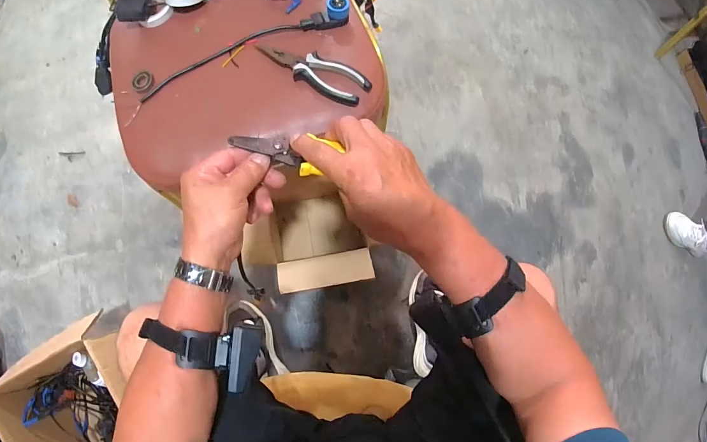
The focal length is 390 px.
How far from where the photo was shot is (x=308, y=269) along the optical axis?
82.8 cm

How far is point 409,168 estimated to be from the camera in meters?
0.35

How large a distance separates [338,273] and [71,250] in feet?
2.42

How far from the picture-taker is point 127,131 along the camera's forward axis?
18.48 inches

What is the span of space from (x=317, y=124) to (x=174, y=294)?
0.27 metres

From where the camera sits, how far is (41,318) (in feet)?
2.68

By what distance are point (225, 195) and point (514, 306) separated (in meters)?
0.28

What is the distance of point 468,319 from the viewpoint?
0.34 m

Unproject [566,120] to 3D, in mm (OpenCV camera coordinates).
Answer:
(629, -271, 986)

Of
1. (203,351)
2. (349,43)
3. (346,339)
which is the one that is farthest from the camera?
(346,339)

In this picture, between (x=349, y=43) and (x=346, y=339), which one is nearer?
(x=349, y=43)

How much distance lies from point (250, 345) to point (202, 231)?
0.12 m

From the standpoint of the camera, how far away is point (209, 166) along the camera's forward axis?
35.4cm

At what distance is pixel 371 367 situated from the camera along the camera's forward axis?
34.54 inches

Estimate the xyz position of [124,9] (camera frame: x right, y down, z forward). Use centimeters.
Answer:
(-33.2, -32.4, 45.3)

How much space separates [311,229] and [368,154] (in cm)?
58.1

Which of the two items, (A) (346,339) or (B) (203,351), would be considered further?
(A) (346,339)

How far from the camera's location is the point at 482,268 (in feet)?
1.09

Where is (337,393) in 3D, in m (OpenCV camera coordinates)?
(-0.017, 0.283, 0.604)

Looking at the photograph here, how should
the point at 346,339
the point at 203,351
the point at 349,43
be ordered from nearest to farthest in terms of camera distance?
the point at 203,351 → the point at 349,43 → the point at 346,339

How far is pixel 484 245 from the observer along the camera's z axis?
34.0 cm

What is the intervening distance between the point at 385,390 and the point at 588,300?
66.6 centimetres
